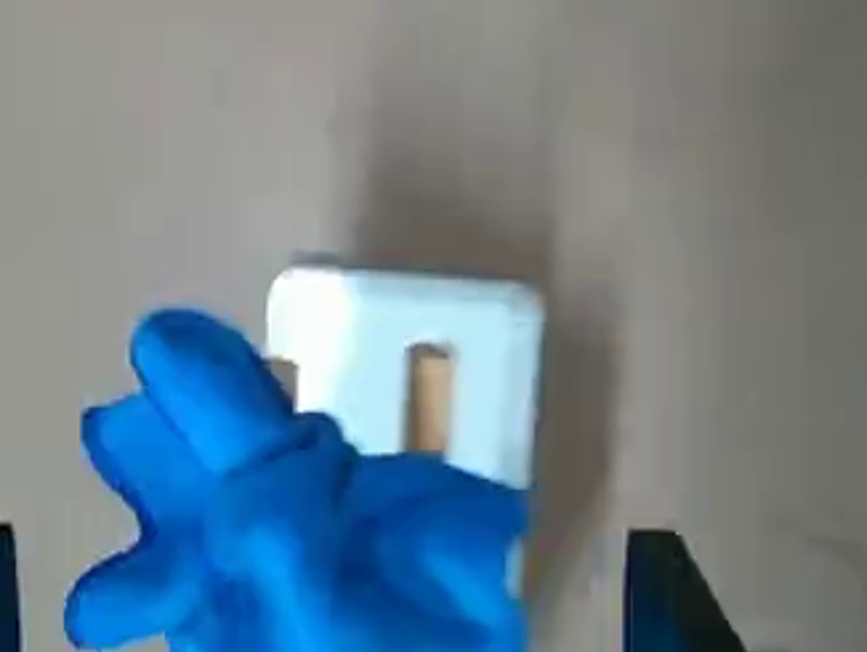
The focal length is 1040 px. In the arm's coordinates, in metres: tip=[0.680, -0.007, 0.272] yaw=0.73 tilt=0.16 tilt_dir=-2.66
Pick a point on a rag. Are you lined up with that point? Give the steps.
Rag: pixel (309, 581)
Where the gripper would land: (477, 278)
Error right in the picture ≈ -0.026 m
Error up in the picture ≈ -0.048 m
Picture right, in the arm's axes = (cos(yaw), sin(yaw)) = (cos(0.73), sin(0.73)) = (0.745, 0.667)
Picture up, in the arm's axes = (-sin(yaw), cos(yaw)) = (-0.667, 0.745)
Move = error right × picture right + error up × picture up = -0.026 × (0.745, 0.667) + (-0.048) × (-0.667, 0.745) = (0.013, -0.053) m
Goal = tip + move = (0.680, -0.007) + (0.013, -0.053) = (0.693, -0.060) m
Length of the move = √(0.013² + (-0.053)²) = 0.055 m
Lined up (within 0.02 m)? 0.055 ≥ 0.02, so no
